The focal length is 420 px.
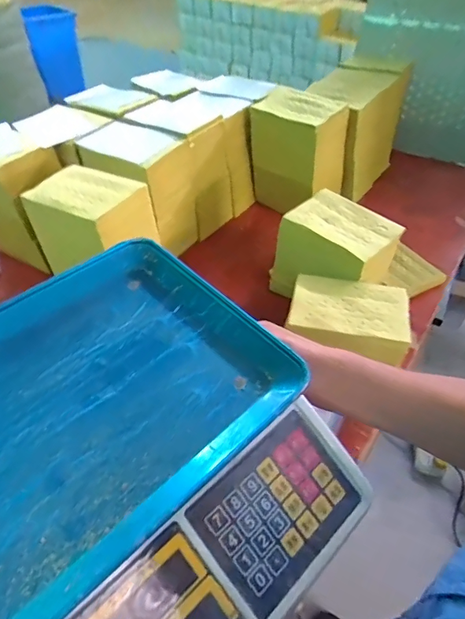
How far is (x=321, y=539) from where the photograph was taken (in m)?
0.332

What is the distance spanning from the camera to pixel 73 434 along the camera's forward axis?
0.312 m

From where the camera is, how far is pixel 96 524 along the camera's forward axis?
0.274 metres

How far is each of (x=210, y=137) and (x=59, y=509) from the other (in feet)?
2.299

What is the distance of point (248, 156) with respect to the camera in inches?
35.90

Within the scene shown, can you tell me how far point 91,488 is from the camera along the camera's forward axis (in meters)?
0.288

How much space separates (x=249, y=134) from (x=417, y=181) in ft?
1.575

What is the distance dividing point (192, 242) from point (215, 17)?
2161mm

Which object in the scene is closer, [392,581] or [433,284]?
[433,284]

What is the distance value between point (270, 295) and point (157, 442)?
524 mm

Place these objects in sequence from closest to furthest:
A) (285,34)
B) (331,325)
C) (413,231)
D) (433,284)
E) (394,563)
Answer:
1. (331,325)
2. (433,284)
3. (413,231)
4. (394,563)
5. (285,34)

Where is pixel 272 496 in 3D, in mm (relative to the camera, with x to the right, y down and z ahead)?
(31, 145, 328)

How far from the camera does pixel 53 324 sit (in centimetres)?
37.2

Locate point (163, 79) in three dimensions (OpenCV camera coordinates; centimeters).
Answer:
(-16.4, -54.5, 100.1)

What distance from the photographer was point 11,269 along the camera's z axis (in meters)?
0.833

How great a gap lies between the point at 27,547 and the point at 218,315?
221 millimetres

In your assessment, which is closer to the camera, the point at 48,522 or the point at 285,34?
the point at 48,522

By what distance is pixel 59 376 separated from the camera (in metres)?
0.344

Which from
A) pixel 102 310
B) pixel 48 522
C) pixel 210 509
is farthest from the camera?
pixel 102 310

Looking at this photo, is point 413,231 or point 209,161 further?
point 413,231

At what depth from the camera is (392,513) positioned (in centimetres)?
128.5

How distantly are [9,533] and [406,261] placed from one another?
2.501 ft

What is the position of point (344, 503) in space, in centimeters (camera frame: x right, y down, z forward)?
(9.2, 16.0, 34.7)
